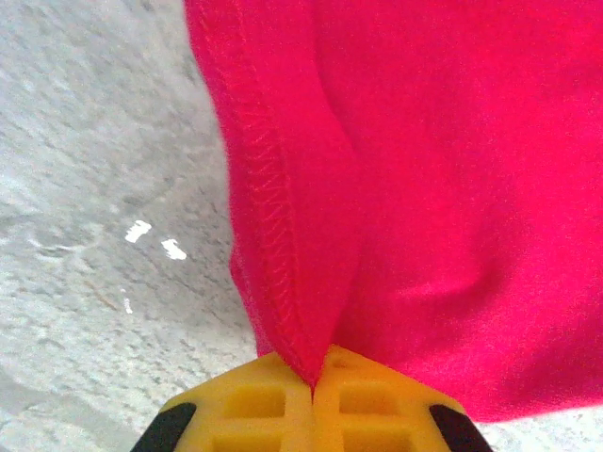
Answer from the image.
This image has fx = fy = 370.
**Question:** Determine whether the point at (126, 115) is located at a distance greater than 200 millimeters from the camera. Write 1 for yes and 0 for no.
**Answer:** 0

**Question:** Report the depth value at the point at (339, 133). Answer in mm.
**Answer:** 84

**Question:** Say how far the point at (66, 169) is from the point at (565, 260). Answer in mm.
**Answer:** 128

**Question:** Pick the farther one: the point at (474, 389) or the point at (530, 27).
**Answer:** point at (474, 389)

